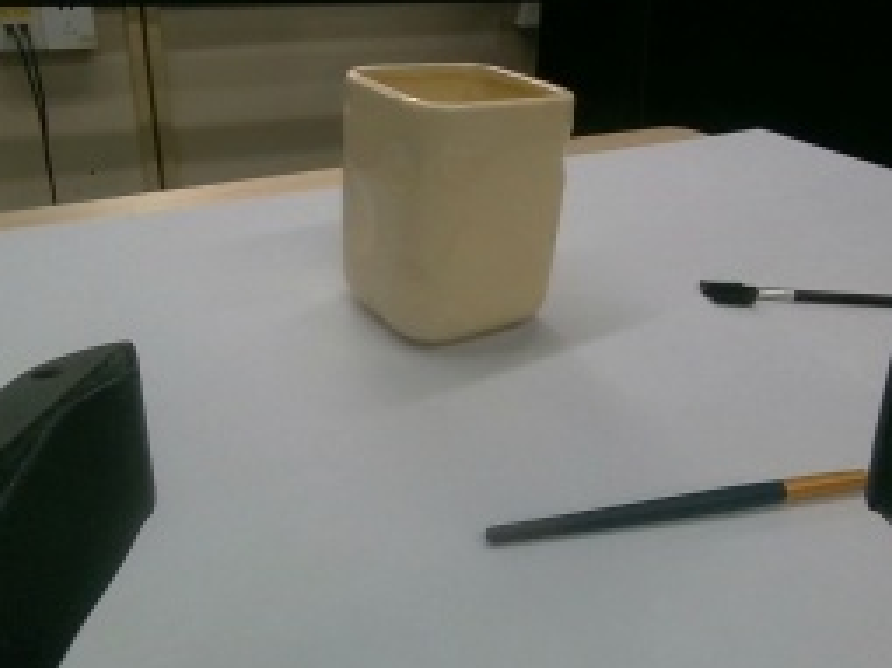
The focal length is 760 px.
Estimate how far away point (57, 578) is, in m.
0.070
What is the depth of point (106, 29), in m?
1.360
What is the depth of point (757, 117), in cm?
134.9
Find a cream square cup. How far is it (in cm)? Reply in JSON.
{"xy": [456, 131], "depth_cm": 29.2}
